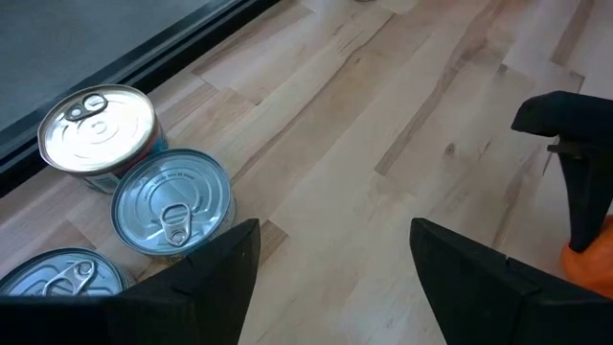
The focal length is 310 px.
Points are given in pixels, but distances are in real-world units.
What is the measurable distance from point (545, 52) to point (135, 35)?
0.49 metres

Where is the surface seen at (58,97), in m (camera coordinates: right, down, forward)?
(-0.249, -0.078, 0.304)

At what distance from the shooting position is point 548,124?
196mm

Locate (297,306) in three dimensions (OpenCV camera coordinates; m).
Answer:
(-0.009, 0.095, 0.226)

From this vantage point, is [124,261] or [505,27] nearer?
[124,261]

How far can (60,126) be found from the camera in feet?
0.79

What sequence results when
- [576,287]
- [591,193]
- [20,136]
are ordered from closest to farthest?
[576,287], [591,193], [20,136]

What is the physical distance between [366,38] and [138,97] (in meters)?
0.26

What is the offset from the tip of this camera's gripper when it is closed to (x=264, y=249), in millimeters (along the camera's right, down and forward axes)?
(-45, 39, 135)

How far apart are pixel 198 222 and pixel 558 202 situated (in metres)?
0.31

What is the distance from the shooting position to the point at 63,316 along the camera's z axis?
35 mm

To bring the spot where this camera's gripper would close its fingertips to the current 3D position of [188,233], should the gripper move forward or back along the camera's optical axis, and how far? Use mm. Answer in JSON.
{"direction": "forward", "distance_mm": 106}

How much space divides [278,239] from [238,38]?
0.807ft

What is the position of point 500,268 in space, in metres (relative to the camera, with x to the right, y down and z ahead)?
(0.042, 0.021, 0.068)

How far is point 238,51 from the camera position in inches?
13.85

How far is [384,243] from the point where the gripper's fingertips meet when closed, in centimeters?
15.5

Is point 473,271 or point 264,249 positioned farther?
point 264,249

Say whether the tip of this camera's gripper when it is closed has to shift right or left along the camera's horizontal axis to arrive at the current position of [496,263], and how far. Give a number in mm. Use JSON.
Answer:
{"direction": "right", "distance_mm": 33}

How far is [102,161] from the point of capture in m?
0.23

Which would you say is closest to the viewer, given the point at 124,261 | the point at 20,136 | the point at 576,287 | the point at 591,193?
the point at 576,287

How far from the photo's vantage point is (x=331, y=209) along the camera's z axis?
0.866 feet

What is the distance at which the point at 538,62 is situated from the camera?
1.208 feet

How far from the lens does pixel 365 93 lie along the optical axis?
0.33 meters

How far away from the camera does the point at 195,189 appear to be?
23.2 cm

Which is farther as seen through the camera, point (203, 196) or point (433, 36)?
point (433, 36)

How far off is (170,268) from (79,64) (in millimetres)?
365

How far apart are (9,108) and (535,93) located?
1.788ft
